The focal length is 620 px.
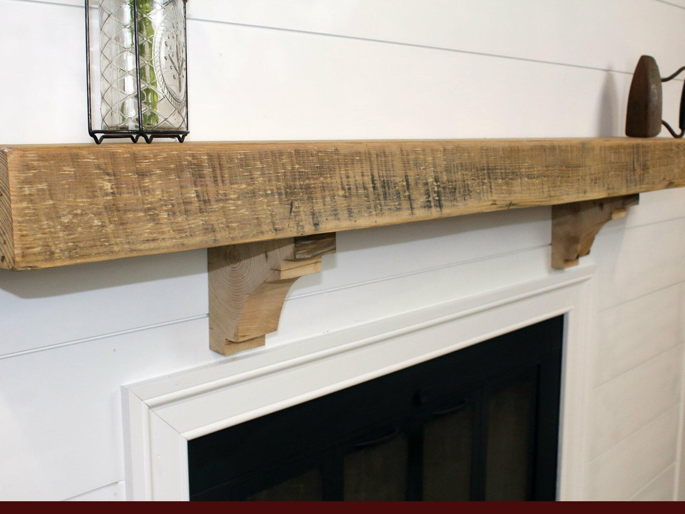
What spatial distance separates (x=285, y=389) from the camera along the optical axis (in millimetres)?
965

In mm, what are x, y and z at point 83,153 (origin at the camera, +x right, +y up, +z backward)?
(-210, 84, -500)

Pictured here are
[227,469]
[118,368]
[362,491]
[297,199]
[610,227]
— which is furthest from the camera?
[610,227]

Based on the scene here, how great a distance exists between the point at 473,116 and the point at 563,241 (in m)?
0.40

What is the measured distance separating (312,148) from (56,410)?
45cm

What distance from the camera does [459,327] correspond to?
1.22 m

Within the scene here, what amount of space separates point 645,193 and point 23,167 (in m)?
1.62

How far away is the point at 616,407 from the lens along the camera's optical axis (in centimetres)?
167

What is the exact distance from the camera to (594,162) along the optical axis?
0.99 m

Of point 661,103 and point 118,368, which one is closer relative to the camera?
point 118,368

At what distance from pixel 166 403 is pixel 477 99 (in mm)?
788

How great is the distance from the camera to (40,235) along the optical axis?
48cm

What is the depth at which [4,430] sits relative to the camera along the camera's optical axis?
726 mm

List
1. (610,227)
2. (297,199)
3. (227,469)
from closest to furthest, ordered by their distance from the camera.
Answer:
(297,199), (227,469), (610,227)

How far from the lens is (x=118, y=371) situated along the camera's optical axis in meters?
0.80

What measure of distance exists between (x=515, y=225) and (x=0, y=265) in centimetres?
103

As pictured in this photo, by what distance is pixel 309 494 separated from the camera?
1111mm

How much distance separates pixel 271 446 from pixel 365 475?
287 mm

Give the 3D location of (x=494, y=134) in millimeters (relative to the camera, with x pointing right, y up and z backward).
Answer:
(301, 242, -1226)

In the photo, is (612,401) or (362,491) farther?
(612,401)

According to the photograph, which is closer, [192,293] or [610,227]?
[192,293]

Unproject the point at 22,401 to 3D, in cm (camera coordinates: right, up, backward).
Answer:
(-38, -17, -73)

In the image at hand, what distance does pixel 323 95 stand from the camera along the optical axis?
0.96 metres
